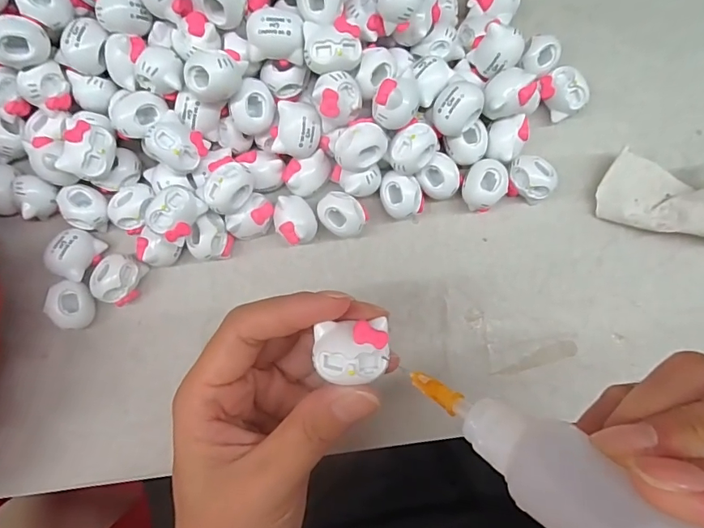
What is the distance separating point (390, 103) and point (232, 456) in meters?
0.157

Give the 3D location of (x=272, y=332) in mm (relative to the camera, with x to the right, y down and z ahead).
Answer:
(-27, 23, 155)

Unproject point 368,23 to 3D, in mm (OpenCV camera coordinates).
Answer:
(8, -113, 216)

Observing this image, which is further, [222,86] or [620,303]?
[620,303]

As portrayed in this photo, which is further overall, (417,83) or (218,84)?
(417,83)

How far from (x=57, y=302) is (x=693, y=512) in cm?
25.1

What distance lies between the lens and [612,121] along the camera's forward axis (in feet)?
0.839

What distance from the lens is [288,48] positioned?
207 mm

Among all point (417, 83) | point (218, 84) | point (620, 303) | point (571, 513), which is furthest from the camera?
point (620, 303)

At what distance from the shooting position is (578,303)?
24.7cm

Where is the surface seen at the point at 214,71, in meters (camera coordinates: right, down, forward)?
(-0.059, -0.082, 0.197)

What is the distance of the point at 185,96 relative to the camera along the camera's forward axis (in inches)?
8.51

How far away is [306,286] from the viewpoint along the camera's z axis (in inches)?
9.71

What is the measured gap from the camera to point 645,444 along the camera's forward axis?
0.341 ft

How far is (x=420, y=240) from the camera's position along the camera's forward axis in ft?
0.820

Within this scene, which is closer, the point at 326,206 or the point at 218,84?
the point at 218,84

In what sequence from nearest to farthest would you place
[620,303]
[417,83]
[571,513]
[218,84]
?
[571,513] → [218,84] → [417,83] → [620,303]

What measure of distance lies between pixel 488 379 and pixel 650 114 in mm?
171

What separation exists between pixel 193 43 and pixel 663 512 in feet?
0.755

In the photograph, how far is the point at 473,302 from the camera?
0.814 ft

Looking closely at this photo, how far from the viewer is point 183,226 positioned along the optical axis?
0.715ft

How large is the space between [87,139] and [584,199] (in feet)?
0.831
